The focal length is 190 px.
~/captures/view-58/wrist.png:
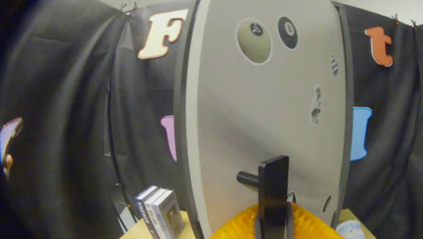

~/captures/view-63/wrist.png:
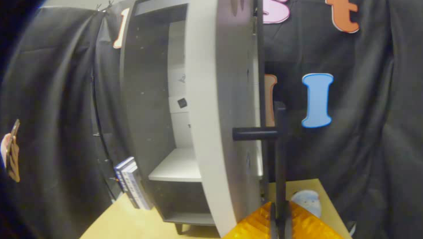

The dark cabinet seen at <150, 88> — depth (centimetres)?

About 57.2 centimetres.

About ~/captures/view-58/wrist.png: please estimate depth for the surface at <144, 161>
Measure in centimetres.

About 93.4 centimetres.

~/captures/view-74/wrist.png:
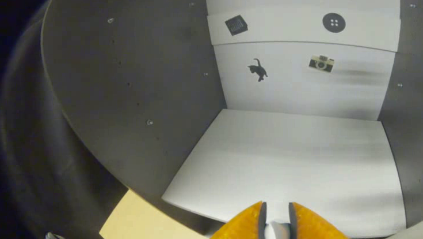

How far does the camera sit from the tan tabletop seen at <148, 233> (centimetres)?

About 50.5 centimetres.

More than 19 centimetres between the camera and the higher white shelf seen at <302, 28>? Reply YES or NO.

YES.

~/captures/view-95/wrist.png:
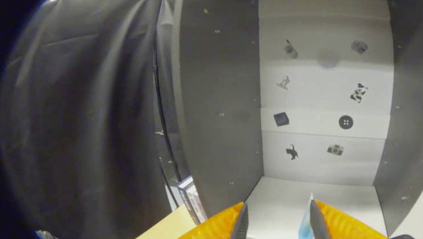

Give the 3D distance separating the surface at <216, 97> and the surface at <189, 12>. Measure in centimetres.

About 16.0 centimetres.

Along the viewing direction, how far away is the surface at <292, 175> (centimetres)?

About 49.5 centimetres.

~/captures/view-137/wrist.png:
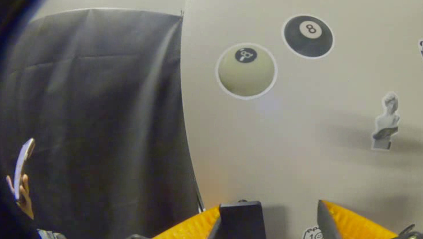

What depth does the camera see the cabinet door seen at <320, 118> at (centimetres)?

About 10.9 centimetres.

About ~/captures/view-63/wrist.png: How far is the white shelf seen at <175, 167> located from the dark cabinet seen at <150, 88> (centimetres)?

About 28.5 centimetres.

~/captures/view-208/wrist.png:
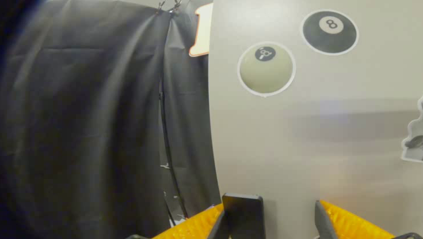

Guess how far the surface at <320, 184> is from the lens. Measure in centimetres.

About 10.8 centimetres.

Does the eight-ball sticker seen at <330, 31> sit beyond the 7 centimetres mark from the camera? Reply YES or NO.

YES.

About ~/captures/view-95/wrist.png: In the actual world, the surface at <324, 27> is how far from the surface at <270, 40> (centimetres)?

About 14.6 centimetres.

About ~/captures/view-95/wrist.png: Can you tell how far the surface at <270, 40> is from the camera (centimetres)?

About 43.7 centimetres.

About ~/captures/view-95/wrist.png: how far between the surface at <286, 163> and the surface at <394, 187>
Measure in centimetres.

About 31.1 centimetres.

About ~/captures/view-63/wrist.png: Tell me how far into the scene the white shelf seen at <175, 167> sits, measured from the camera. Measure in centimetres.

About 57.2 centimetres.

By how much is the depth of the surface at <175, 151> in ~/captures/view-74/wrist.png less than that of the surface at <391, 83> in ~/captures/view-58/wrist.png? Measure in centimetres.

33.8 centimetres.

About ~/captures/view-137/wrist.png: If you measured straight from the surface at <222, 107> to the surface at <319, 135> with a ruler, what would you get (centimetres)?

About 6.8 centimetres.

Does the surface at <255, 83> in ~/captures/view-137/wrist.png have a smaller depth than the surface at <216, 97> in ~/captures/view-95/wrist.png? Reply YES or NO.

YES.

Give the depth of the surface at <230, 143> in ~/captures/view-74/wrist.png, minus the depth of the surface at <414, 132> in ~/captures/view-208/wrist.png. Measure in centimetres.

24.4 centimetres.

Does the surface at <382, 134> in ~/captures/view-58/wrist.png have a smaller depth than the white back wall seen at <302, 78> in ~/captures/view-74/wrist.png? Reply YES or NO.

NO.

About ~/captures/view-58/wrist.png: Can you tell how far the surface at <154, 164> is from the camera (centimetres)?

About 92.2 centimetres.

